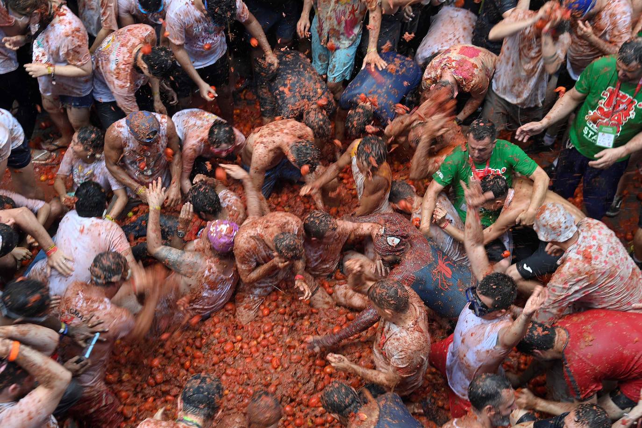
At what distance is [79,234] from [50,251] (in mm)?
276

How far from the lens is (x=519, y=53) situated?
5.49 meters

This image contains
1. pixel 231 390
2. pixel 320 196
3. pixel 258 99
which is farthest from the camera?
pixel 258 99

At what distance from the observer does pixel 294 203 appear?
584 cm

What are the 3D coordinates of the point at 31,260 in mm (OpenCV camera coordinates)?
(-2839, 456, 5340)

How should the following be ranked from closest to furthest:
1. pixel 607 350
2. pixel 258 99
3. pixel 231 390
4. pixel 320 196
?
pixel 607 350, pixel 231 390, pixel 320 196, pixel 258 99

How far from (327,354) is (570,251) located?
206cm

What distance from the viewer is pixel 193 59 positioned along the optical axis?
5.93 m

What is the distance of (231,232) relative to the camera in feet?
15.0

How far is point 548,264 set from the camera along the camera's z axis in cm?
446

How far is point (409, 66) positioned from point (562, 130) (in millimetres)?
1952

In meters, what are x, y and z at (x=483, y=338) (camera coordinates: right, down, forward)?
(1.14, 0.87, 3.81)

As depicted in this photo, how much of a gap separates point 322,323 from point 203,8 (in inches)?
131

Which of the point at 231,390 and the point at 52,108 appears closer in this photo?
the point at 231,390

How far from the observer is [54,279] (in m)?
4.56

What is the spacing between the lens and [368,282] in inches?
186

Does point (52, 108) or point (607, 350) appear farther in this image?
point (52, 108)

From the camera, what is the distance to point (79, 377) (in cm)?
406

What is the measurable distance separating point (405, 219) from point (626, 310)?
1891 mm

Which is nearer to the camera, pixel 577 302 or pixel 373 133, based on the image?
pixel 577 302

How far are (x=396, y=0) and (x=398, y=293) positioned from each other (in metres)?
3.45

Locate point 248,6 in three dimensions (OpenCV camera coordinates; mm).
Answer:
(-836, -2385, 6266)

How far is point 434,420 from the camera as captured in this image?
4406mm
